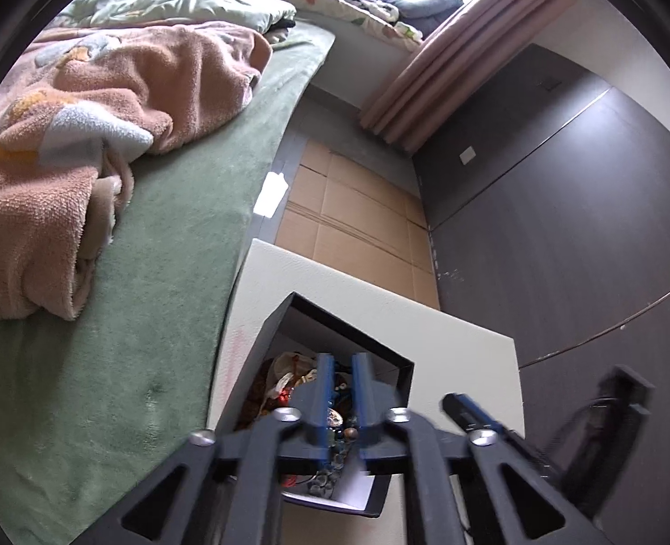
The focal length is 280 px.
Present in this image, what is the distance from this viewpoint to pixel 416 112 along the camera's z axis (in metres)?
1.271

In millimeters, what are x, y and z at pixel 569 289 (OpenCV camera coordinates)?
(670, 35, 576)

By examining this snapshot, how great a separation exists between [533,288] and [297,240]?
763 millimetres

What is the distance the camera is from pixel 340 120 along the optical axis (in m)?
1.424

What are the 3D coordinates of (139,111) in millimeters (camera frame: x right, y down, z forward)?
(-178, -151, 171)

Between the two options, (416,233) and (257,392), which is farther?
(416,233)

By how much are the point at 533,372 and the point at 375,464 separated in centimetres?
80.8

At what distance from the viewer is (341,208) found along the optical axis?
103.5 centimetres

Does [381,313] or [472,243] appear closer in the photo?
[381,313]

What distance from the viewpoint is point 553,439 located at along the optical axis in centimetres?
44.6

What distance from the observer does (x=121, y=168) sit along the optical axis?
0.160m

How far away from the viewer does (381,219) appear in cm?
113.0

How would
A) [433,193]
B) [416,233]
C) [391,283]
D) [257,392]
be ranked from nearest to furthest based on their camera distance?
[257,392]
[391,283]
[416,233]
[433,193]

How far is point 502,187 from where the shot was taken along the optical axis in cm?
92.2

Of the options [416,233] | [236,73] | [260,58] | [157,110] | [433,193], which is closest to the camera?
[157,110]

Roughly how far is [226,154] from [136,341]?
0.217 m

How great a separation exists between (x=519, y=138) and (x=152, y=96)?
1251 mm

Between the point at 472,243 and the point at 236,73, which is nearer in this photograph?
the point at 236,73

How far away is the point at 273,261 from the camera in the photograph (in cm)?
23.7

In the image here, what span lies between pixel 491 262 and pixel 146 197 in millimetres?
1002

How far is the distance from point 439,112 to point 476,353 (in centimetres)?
144.6

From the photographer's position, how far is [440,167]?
134.3 cm

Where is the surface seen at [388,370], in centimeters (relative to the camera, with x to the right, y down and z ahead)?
(3.8, 7.0, 18.6)
